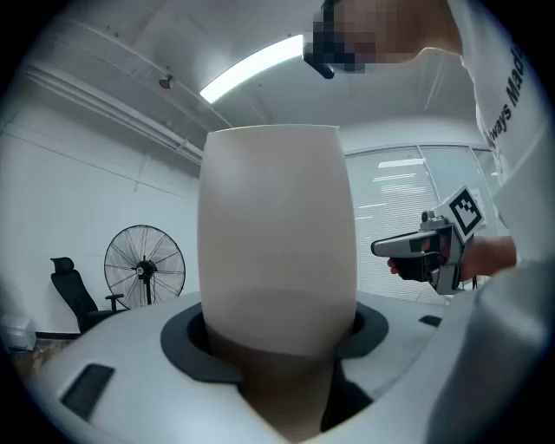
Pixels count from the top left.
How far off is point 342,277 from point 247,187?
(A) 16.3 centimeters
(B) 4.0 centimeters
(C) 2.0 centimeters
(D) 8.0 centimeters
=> D
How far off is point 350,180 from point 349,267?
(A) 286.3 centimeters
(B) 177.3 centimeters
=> B
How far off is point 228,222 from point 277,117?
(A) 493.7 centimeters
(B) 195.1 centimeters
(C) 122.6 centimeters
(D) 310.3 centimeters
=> D
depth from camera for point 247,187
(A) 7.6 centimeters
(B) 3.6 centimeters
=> A
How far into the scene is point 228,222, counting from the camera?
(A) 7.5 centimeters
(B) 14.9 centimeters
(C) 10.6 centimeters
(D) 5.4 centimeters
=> A
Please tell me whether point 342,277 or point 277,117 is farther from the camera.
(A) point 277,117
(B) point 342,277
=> A
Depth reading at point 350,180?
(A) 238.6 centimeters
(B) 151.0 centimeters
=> B
